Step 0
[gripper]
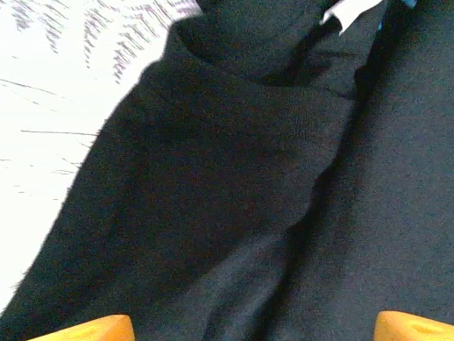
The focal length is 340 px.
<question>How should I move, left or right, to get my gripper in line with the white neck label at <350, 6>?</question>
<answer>right</answer>
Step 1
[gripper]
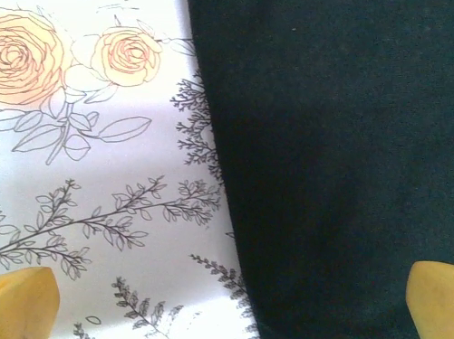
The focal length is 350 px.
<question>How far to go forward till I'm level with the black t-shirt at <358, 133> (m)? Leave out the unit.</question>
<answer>0.08</answer>
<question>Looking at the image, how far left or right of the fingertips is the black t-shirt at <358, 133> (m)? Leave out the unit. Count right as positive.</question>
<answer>0.06</answer>
